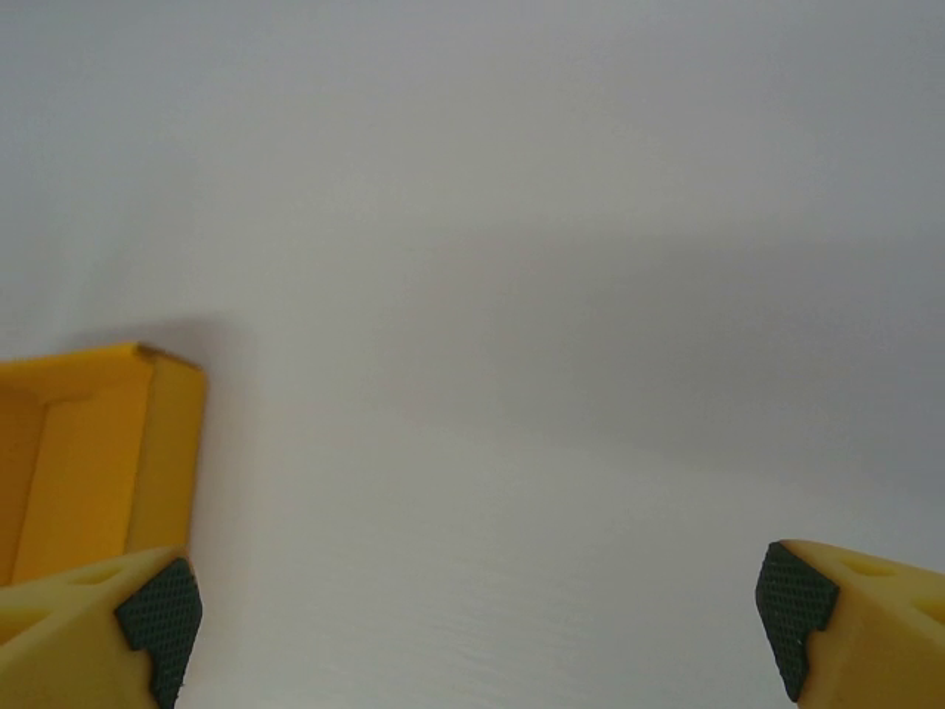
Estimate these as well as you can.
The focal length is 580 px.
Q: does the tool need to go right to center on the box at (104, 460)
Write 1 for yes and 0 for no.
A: 0
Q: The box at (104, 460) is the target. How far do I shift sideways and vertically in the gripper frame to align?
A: Left by 18.8 cm and down by 10.1 cm.
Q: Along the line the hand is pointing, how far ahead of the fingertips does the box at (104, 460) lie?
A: 16.5 cm.
